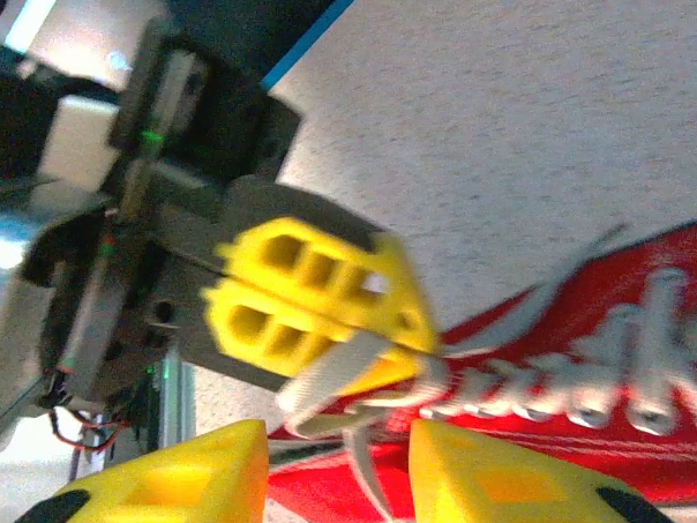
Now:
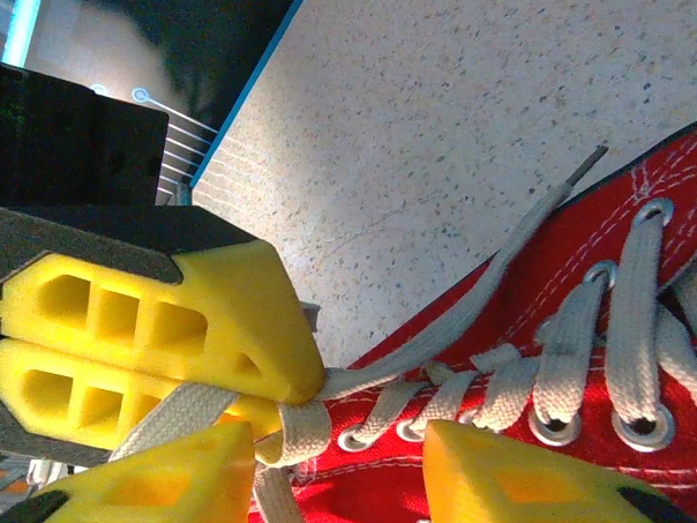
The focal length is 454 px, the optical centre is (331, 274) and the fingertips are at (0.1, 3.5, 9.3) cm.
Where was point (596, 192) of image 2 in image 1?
[623, 254]
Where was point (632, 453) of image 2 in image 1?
[648, 435]
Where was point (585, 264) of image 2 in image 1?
[612, 304]
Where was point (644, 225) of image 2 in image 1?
[661, 284]
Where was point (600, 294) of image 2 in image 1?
[624, 327]
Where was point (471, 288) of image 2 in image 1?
[519, 304]
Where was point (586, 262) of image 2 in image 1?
[613, 302]
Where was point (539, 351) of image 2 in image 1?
[580, 359]
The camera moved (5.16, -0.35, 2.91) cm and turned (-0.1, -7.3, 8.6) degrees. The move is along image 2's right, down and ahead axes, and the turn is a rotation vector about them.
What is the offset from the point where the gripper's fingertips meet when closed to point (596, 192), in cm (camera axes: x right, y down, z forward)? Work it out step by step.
In image 1: (623, 254)
Lens distortion: small
Without the rotation = (623, 254) rotated by (0.1, 7.3, -8.6) degrees = (705, 199)
Disparity in x = 705 - 596 = 109 px
Pixels from centre = 705 - 331 = 374 px
Depth = (focal length * move right - pixels from centre * move ahead) / disparity = (454 * 5.16 - 374 * 2.91) / 109 = (2342.64 - 1088.34) / 109 = 1254.3 / 109 = 11.5 cm
Right of the camera = (x - centre x) * depth / focal length = (596 - 331) * 11.5 / 454 = 6.7 cm
Down from the camera = (y - centre y) * depth / focal length = (192 - 274) * 11.5 / 454 = -2.1 cm
From the fingertips = (right, down, depth) - fingertips = (6.7, -2.1, 11.5) - (0.1, 3.5, 9.3) = (6.6, -5.6, 2.2) cm
Between the fingers? no
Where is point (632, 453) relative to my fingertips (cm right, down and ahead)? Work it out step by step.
In image 1: (648, 435)
Lens distortion: small
Without the rotation = (648, 435) rotated by (0.1, 7.3, -8.6) degrees = (767, 393)
Disparity in x = 767 - 632 = 135 px
Pixels from centre = 767 - 331 = 436 px
Depth = (focal length * move right - pixels from centre * move ahead) / disparity = (454 * 5.16 - 436 * 2.91) / 135 = (2342.64 - 1268.76) / 135 = 1073.88 / 135 = 8.0 cm
Right of the camera = (x - centre x) * depth / focal length = (632 - 331) * 8.0 / 454 = 5.3 cm
Down from the camera = (y - centre y) * depth / focal length = (453 - 274) * 8.0 / 454 = 3.2 cm
From the fingertips = (right, down, depth) - fingertips = (5.3, 3.2, 8.0) - (0.1, 3.5, 9.3) = (5.2, -0.3, -1.3) cm
Between the fingers? no
